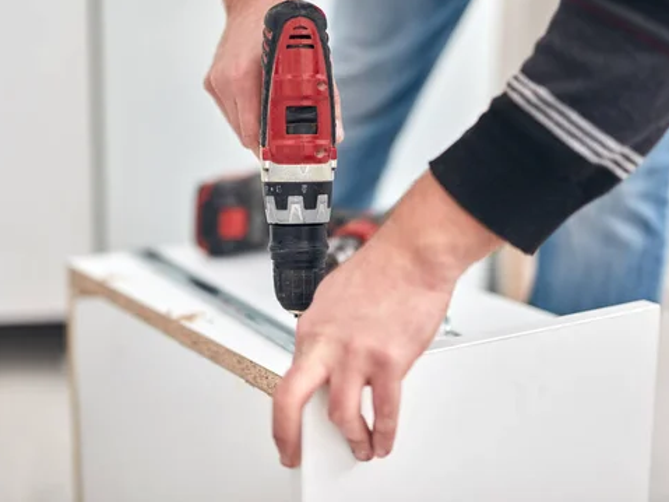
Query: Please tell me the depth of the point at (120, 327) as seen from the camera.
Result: 125.3 centimetres.
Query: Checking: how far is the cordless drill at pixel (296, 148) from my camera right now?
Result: 87.8 centimetres.
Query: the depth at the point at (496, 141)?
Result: 79.1 centimetres.
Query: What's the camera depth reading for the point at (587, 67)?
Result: 77.9 centimetres.
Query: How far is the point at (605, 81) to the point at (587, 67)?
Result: 1.2 centimetres.
